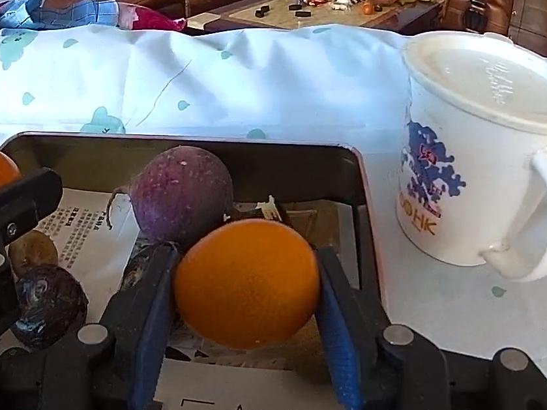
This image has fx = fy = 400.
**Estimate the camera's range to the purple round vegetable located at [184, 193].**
about 17.0 cm

